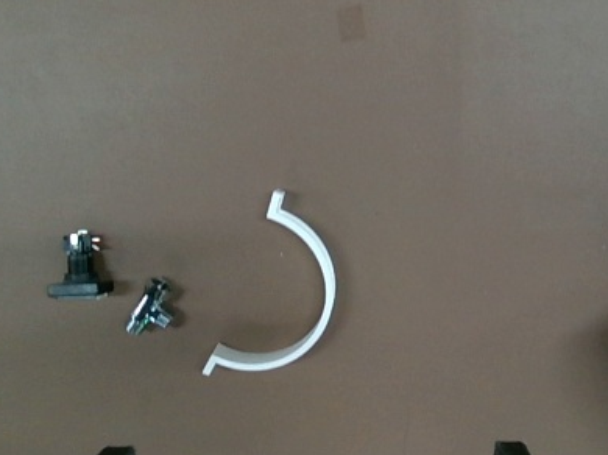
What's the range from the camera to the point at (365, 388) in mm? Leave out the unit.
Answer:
599
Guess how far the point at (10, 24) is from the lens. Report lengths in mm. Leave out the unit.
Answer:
581
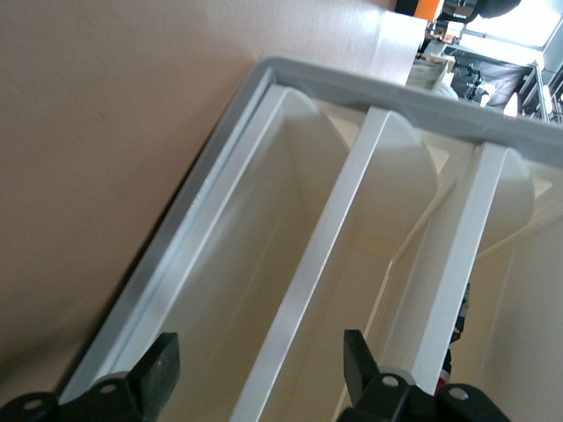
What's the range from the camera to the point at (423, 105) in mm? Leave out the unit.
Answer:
186
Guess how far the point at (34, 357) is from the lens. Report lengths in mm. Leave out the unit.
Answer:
143
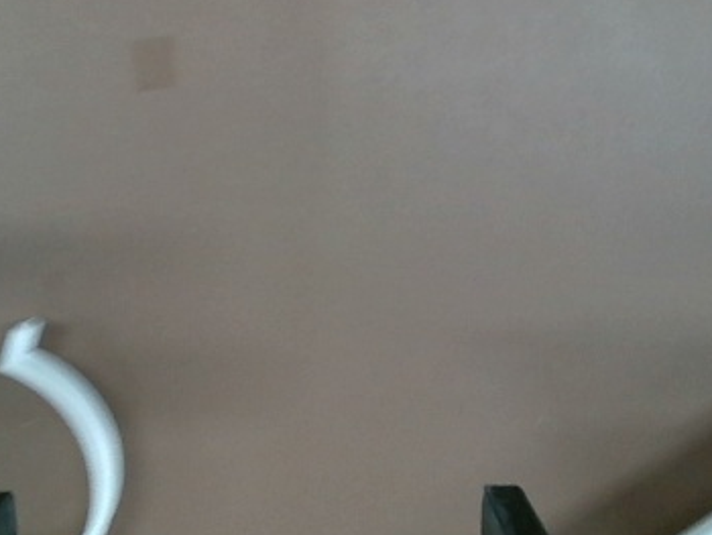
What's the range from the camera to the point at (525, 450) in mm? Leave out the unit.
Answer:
501
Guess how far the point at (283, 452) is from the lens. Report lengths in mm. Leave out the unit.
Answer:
484
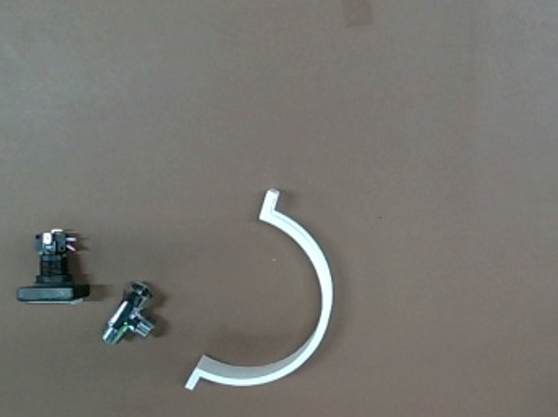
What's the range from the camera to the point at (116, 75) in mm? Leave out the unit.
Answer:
558
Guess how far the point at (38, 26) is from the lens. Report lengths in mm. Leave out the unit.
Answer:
562
